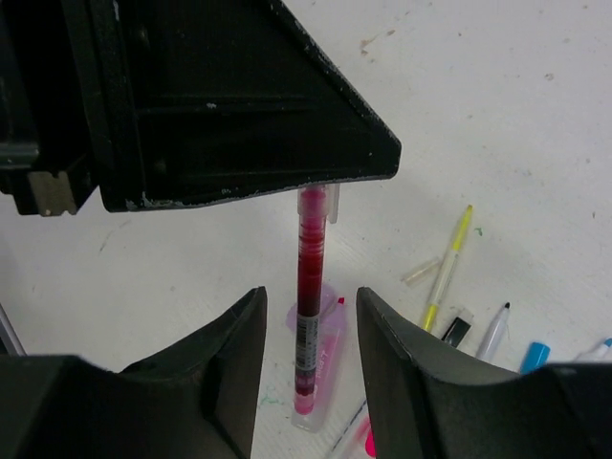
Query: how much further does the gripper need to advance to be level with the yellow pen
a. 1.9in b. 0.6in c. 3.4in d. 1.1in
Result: c.
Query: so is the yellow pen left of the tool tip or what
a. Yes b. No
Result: b.
